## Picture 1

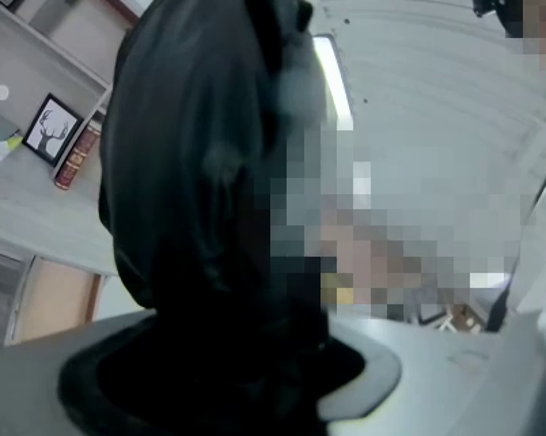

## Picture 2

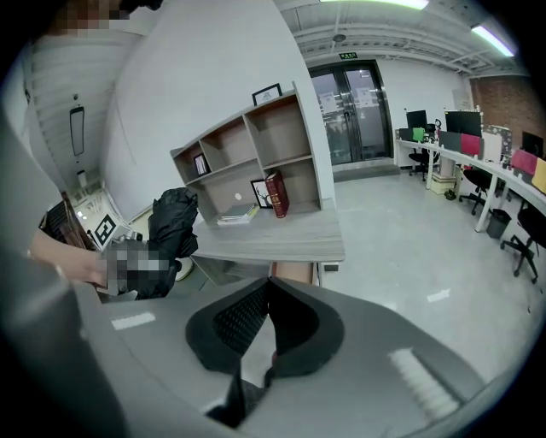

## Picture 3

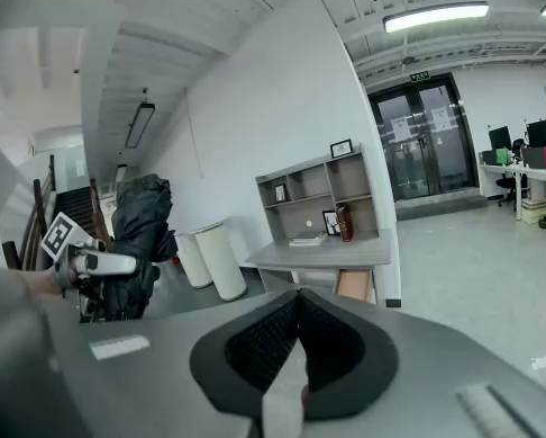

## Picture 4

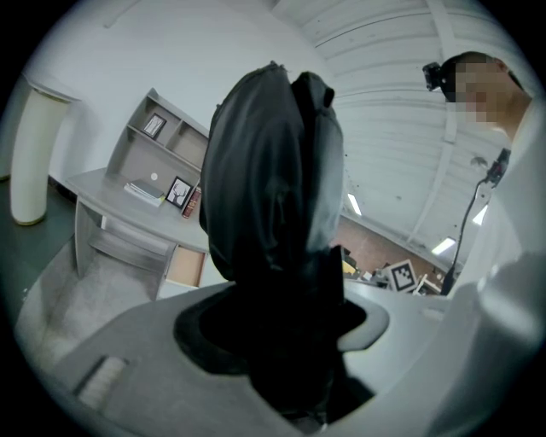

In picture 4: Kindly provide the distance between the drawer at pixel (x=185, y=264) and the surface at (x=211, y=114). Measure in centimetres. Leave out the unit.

104.8

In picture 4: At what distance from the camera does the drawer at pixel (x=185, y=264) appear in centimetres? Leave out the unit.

64.3

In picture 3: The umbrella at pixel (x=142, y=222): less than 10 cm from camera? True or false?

false

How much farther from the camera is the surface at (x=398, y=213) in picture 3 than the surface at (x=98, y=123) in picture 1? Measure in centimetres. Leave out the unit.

256.7

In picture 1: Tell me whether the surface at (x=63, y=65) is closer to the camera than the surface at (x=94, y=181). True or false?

true

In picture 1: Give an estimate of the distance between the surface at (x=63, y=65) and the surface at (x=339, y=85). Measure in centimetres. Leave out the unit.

218.0

